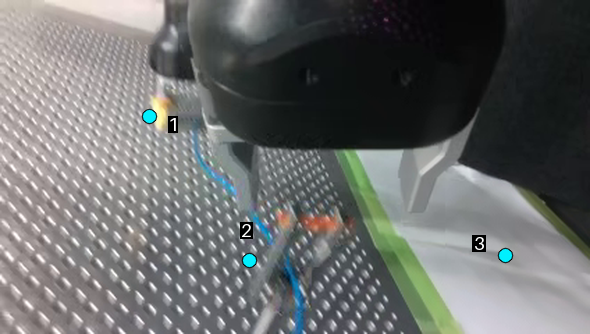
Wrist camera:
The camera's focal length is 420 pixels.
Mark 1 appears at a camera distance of 521 mm.
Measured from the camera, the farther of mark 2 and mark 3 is mark 3.
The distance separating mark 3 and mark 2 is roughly 387 mm.
